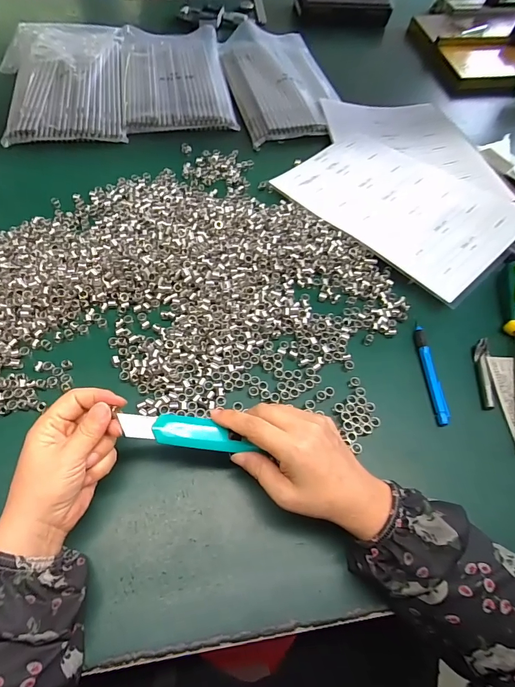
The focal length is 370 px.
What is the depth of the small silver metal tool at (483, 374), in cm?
39.9
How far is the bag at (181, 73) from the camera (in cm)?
66.6
